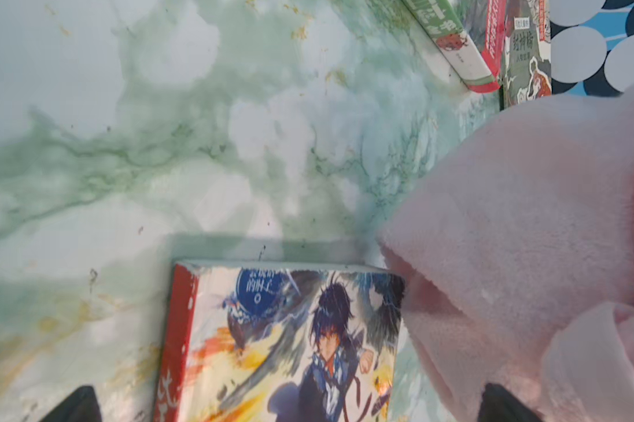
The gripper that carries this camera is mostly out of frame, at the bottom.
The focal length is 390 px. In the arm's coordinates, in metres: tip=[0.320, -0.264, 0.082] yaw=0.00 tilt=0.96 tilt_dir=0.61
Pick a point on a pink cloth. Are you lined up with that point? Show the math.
Pink cloth: at (600, 251)
Where the gripper would land if lowered straight down: (144, 342)
Gap right in the image ~ 0.116 m
Gap up in the image ~ 0.027 m
Image right, in the arm's axes = (cos(yaw), sin(yaw)) = (cos(0.00), sin(0.00)) = (1.000, 0.000)
Image up, in the arm's axes = (-sin(yaw), cos(yaw)) = (0.000, 1.000)
Move = gap right * image right + gap up * image up = 0.116 * (1.000, 0.000) + 0.027 * (0.000, 1.000) = (0.116, 0.027) m
Target = tip + move = (0.320, -0.264) + (0.116, 0.027) = (0.436, -0.237) m
Distance to move = sqrt(0.116**2 + 0.027**2) = 0.119 m
Lined up (within 0.02 m)? 0.119 >= 0.02, so no
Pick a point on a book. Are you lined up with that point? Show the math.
Book: at (276, 374)
Where the gripper would land if lowered straight down: (144, 342)
Gap right in the image ~ 0.051 m
Gap up in the image ~ -0.022 m
Image right, in the arm's axes = (cos(yaw), sin(yaw)) = (cos(0.00), sin(0.00)) = (1.000, 0.000)
Image up, in the arm's axes = (-sin(yaw), cos(yaw)) = (0.000, 1.000)
Move = gap right * image right + gap up * image up = 0.051 * (1.000, 0.000) + (-0.022) * (0.000, 1.000) = (0.051, -0.022) m
Target = tip + move = (0.320, -0.264) + (0.051, -0.022) = (0.371, -0.286) m
Distance to move = sqrt(0.051**2 + (-0.022)**2) = 0.056 m
Lined up (within 0.02 m)? 0.056 >= 0.02, so no
